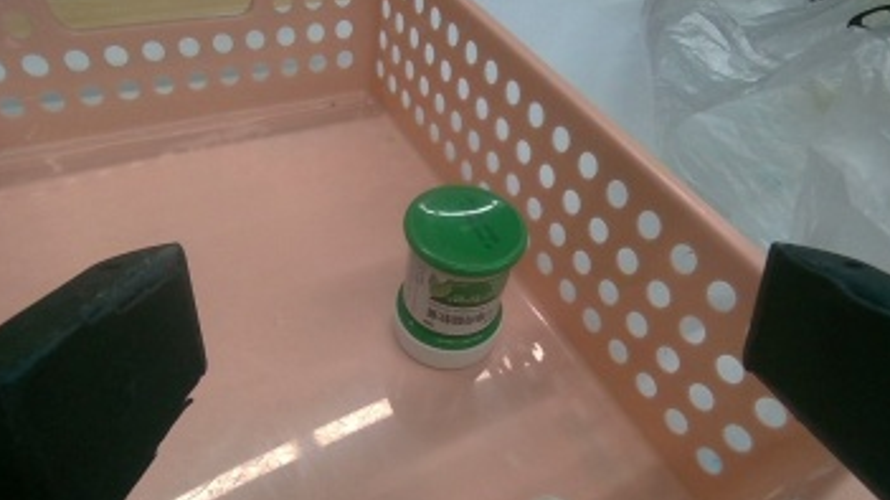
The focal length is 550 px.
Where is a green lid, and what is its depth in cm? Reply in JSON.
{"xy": [467, 234], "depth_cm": 17.2}
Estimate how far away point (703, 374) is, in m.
0.164
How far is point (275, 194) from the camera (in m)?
0.249
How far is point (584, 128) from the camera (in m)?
0.178
